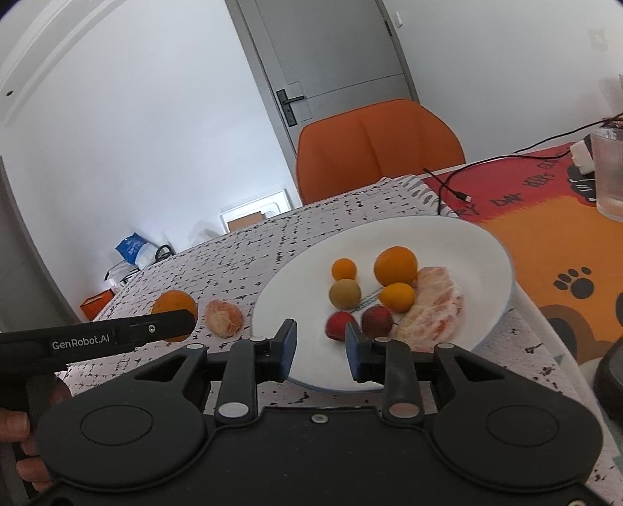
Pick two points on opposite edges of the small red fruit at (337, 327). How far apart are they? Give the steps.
Physical span ≈ 2.3 cm
Edge pixels: (332, 339), (345, 311)
Apparent span = √((345 − 332)² + (339 − 311)²) = 31 px
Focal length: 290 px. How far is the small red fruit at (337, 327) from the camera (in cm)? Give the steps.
Distance from the camera = focal length × physical span ÷ apparent span = 290 × 2.3 ÷ 31 = 21.5 cm
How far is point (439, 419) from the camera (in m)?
0.05
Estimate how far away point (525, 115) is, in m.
0.66
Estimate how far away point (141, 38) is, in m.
1.23
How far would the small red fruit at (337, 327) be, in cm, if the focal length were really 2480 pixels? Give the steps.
Distance from the camera = focal length × physical span ÷ apparent span = 2480 × 2.3 ÷ 31 = 184.0 cm
